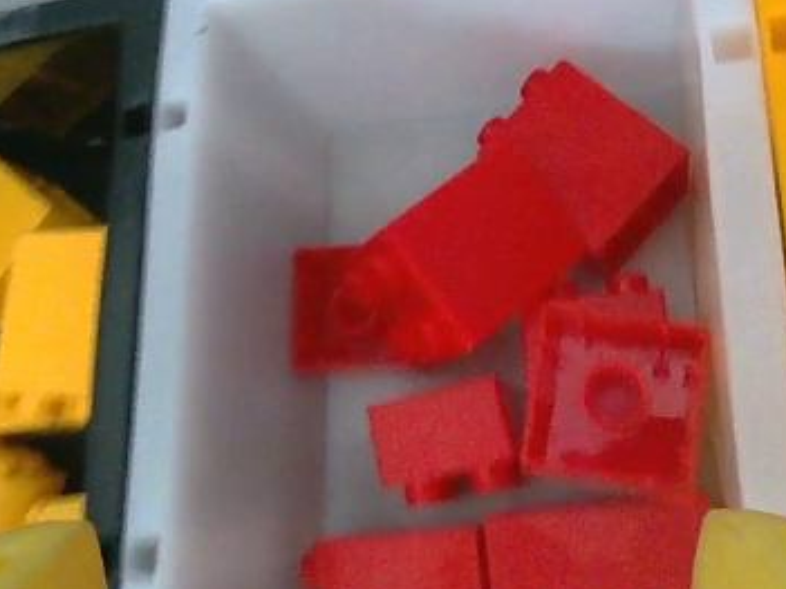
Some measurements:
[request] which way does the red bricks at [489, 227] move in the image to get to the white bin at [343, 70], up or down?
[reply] up
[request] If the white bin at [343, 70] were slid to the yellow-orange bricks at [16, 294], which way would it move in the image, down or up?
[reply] down
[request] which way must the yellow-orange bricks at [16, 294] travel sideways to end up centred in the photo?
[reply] right
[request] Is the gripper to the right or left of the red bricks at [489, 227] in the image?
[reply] left
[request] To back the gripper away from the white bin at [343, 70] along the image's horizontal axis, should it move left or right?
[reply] right
